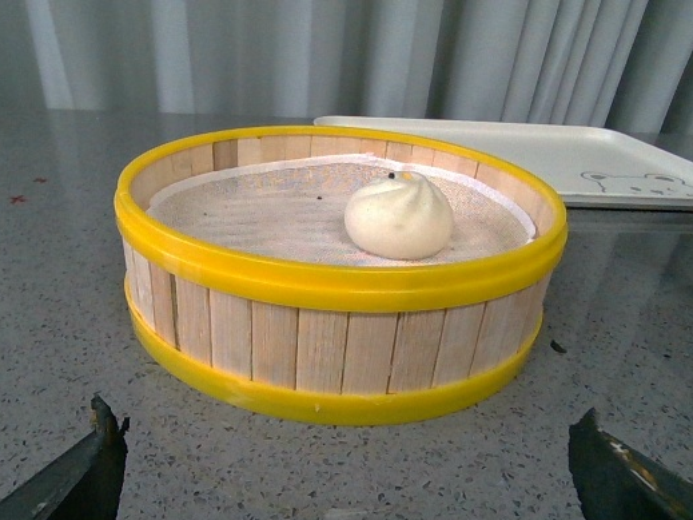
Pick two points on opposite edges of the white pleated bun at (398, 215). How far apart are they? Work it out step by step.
Real span ≈ 5.6 cm
Endpoints: (345, 215), (453, 215)
Span in pixels = 453 − 345 = 108 px
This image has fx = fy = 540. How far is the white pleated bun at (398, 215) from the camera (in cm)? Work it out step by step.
Depth = focal length × real span ÷ span in pixels = 540 × 5.6 ÷ 108 = 28.0 cm
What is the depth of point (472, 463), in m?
0.195
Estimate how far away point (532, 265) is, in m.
0.201
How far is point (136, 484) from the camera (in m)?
0.180
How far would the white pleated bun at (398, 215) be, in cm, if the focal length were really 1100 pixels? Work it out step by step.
Depth = focal length × real span ÷ span in pixels = 1100 × 5.6 ÷ 108 = 57.0 cm
